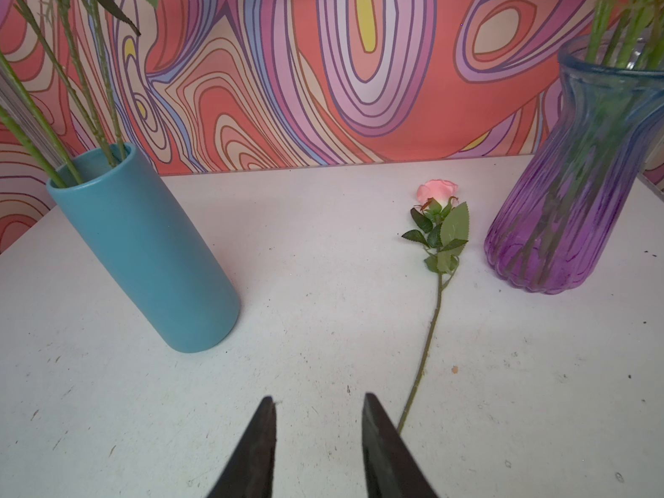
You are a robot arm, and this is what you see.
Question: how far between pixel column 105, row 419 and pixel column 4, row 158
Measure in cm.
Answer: That's roughly 64.1 centimetres.

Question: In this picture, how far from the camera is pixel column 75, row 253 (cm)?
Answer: It's about 48.6 centimetres away.

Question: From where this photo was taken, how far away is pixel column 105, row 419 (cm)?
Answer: About 29.3 centimetres from the camera.

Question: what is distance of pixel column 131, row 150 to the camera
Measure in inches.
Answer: Estimated at 8.7 inches.

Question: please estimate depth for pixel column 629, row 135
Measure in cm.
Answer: About 22.9 centimetres from the camera.

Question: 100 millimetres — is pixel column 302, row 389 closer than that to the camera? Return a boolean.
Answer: false

